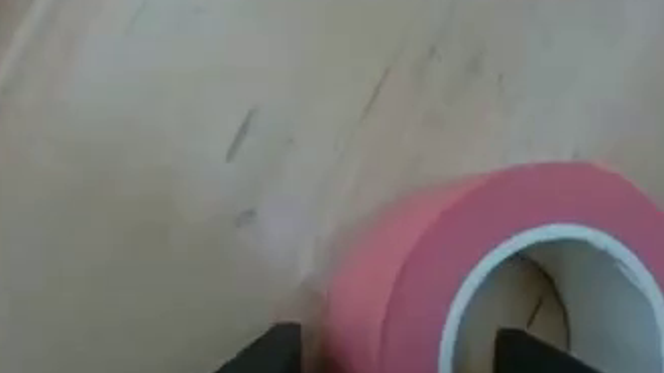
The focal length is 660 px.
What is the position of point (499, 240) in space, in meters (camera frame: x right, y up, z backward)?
(0.024, -0.008, -0.095)

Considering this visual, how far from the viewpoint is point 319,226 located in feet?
0.381

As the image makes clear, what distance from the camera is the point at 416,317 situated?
0.296ft

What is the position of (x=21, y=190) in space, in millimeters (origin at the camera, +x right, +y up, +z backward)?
(-49, -1, -103)

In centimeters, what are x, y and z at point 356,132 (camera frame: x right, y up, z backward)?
(0.4, 1.0, -12.0)

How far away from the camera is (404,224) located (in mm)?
103

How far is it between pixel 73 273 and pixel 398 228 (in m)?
0.052

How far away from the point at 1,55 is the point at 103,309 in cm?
4.3

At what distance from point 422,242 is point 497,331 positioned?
28 mm

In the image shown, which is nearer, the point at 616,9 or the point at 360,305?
the point at 360,305

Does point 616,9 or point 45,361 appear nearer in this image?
point 45,361

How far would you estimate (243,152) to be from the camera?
0.114 m

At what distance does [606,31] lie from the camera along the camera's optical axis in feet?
0.457

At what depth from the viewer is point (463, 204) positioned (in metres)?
0.095

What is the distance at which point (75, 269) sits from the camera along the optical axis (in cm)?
10.4

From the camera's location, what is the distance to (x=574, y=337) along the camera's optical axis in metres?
0.117

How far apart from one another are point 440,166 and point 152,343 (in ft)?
0.200

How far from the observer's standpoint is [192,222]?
110mm
